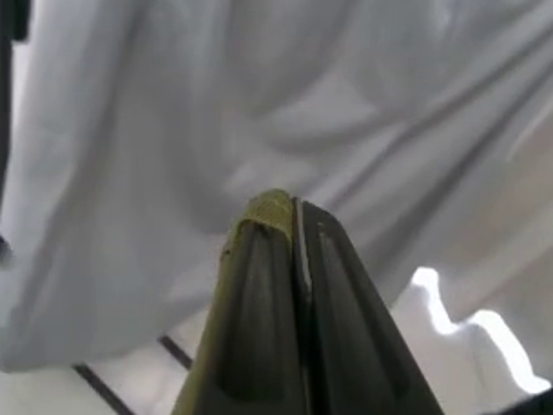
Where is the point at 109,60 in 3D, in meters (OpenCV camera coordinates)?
(-0.113, -0.100, 0.395)

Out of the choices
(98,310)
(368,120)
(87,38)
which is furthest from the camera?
(98,310)

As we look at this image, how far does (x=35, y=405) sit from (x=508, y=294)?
2.948 ft

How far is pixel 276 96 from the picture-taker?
18.68 inches

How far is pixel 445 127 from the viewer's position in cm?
55.4

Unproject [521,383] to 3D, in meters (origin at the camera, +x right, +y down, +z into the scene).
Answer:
(0.518, 0.374, 1.254)

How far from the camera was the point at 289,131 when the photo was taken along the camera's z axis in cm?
51.3

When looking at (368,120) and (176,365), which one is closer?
(368,120)

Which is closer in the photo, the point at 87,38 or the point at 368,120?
the point at 87,38

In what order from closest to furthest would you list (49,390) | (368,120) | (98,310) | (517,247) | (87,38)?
(87,38) → (368,120) → (98,310) → (49,390) → (517,247)

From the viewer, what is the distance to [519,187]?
3.546ft

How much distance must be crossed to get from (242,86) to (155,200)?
6.02 inches

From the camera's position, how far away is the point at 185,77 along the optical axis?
42.7 cm

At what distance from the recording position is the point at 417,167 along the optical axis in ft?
1.957

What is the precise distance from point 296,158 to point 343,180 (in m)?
0.059

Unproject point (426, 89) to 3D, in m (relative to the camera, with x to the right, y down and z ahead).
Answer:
(0.124, -0.097, 0.499)

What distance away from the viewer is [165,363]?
998mm

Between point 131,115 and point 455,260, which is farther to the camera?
point 455,260

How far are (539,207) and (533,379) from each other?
0.421 m

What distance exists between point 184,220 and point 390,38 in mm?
259

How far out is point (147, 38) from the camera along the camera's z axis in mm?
399

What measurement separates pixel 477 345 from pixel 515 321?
0.306ft

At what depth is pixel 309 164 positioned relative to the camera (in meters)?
0.557
